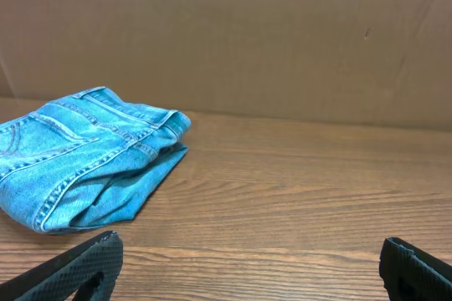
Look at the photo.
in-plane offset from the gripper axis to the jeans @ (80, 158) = 19.8 cm to the left; 7.1 cm down.
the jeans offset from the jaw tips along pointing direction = 20.3 cm.
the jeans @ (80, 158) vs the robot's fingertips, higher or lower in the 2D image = Higher.
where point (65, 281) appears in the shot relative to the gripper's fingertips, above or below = Below.
